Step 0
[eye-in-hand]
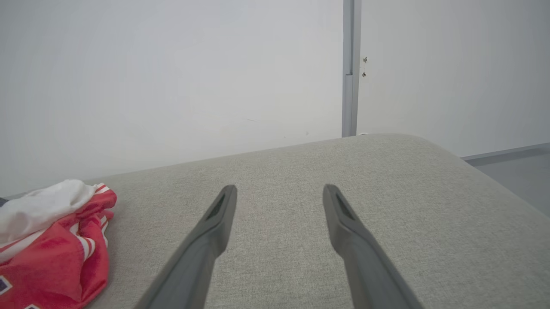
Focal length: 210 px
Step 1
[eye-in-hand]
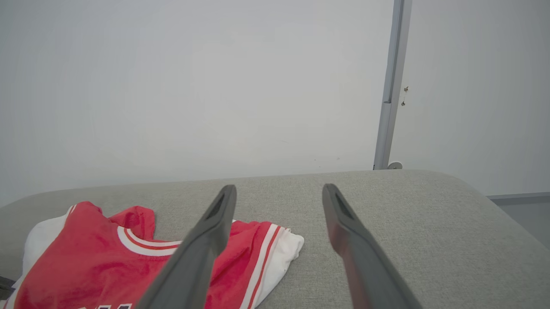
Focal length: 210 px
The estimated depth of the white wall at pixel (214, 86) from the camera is 0.530 m.
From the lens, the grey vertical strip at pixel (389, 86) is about 0.575 m away.
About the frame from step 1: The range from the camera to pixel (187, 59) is 0.503 m.
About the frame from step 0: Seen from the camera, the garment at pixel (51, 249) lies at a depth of 0.186 m.
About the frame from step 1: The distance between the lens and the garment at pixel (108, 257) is 0.223 m.
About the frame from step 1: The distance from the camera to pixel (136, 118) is 0.568 m.
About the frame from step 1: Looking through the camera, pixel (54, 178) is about 0.658 m away.
